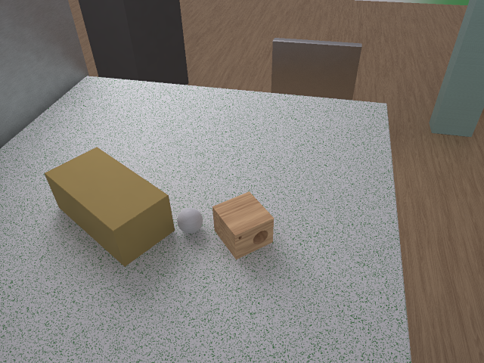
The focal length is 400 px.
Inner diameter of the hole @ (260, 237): 2.8 cm
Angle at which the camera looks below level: 40 degrees
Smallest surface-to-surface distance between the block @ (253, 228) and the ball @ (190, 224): 1.8 cm
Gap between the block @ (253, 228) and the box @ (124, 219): 6.7 cm
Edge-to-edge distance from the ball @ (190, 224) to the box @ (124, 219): 0.6 cm
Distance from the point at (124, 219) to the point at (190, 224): 10.8 cm
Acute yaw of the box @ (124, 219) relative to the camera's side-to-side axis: 42 degrees
